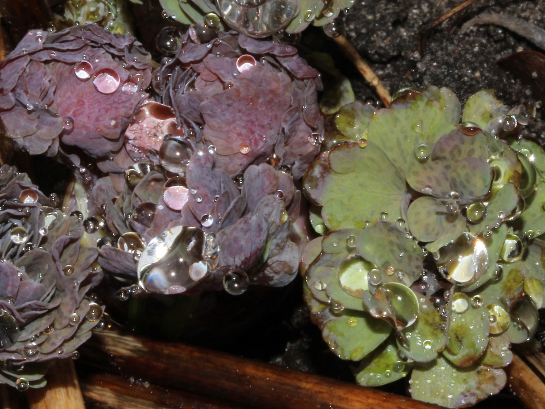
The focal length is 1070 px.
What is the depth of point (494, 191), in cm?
7.8
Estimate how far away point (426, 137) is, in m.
0.08
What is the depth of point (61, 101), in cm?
7.8
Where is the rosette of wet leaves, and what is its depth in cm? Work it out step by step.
Pixel: (436, 242)
Opposite edges: (423, 399), (448, 90)
Size in pixels = √((448 - 423)² + (399 - 90)²) = 310 px
True size ≈ 2.3 cm
Distance from the camera = focal length · true size / size in pixels = 1070 · 2.3 / 310 = 7.9 cm
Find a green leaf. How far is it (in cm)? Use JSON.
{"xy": [359, 187], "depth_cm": 8.1}
